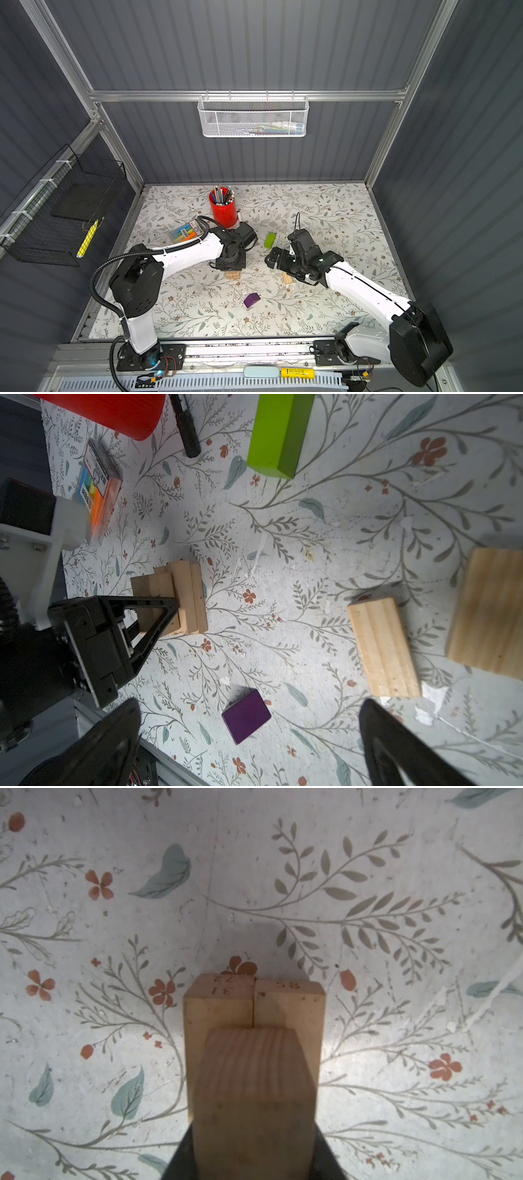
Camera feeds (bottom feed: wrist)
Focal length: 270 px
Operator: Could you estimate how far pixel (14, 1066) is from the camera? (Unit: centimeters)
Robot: approx. 13.4 centimeters
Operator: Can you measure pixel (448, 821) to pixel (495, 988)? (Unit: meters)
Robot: approx. 0.069 meters
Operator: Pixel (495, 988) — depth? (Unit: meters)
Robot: approx. 0.120 meters
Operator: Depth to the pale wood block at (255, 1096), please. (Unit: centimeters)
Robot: approx. 6.3 centimeters
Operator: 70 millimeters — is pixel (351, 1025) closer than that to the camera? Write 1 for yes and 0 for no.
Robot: 0
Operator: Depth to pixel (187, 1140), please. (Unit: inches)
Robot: approx. 3.1 inches
